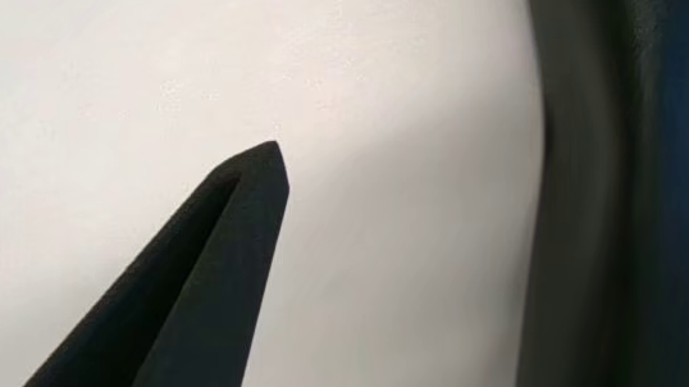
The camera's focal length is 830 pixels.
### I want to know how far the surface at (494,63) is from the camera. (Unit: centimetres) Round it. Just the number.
20

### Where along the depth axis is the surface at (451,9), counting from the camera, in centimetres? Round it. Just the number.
20

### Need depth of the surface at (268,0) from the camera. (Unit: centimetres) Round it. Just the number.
21

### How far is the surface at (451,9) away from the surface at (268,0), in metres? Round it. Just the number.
0.04

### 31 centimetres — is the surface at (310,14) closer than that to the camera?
Yes.

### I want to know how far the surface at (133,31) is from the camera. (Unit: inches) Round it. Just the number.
8

